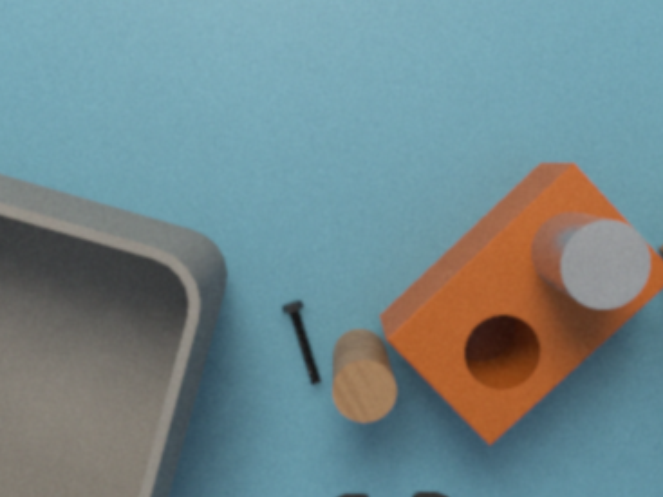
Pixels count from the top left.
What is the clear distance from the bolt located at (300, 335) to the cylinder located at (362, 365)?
0.2 inches
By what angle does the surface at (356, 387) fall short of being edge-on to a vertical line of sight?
90°
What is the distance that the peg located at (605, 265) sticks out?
1.4 inches
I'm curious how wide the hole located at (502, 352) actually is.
0.9 inches
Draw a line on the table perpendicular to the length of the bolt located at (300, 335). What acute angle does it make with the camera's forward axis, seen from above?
73°
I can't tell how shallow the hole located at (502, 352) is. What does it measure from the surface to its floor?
1.5 inches
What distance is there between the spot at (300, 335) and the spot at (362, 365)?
1.9 inches
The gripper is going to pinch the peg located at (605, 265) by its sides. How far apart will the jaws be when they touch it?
0.9 inches
